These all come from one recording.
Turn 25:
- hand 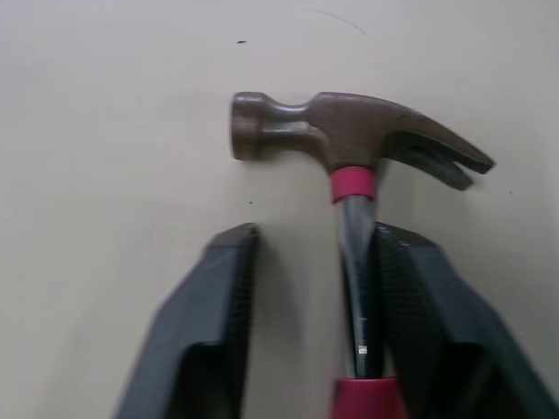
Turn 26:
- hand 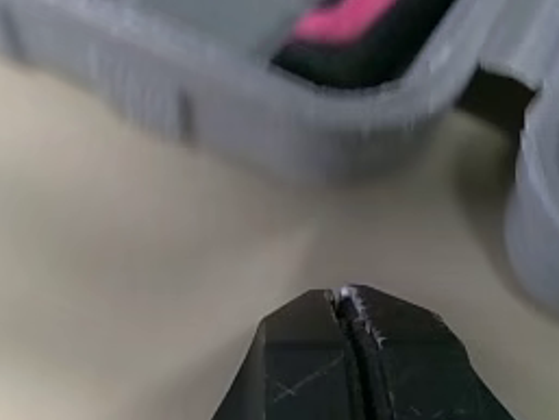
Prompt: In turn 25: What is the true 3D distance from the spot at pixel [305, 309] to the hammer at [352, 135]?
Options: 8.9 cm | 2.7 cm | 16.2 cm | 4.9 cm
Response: 4.9 cm

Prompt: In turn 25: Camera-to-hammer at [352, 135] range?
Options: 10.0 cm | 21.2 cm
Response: 10.0 cm

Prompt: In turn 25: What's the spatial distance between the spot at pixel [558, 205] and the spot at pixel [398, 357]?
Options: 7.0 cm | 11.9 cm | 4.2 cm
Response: 7.0 cm

